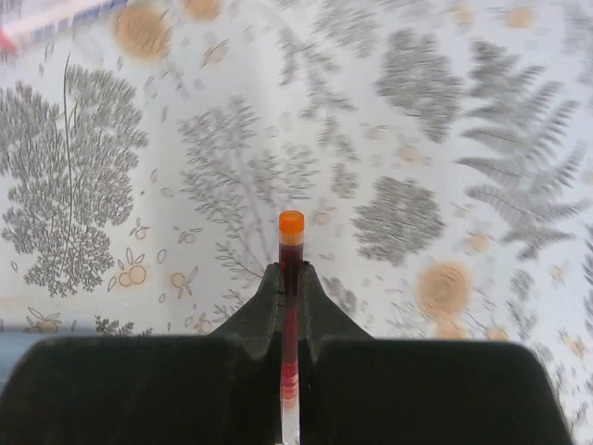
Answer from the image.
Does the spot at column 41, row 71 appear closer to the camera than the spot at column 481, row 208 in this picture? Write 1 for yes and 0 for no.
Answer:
1
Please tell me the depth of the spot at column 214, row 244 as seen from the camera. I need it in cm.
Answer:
22.4
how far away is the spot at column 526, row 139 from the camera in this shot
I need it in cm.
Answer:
25.1
